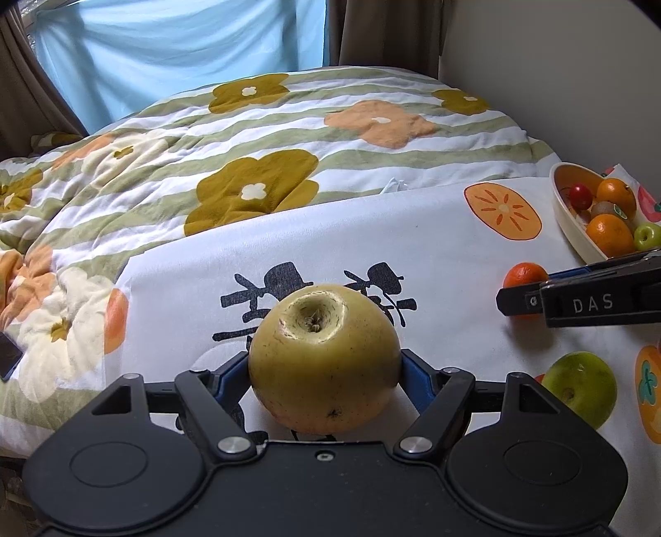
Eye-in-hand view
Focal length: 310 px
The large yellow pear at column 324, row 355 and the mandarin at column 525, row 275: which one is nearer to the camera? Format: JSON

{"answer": "large yellow pear"}

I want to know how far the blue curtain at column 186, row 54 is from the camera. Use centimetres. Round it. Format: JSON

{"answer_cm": 95}

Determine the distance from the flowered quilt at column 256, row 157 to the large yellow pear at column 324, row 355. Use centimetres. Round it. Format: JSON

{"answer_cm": 61}

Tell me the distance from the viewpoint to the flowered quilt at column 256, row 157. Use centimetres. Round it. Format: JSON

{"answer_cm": 61}

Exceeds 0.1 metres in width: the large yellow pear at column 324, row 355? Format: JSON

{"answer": false}

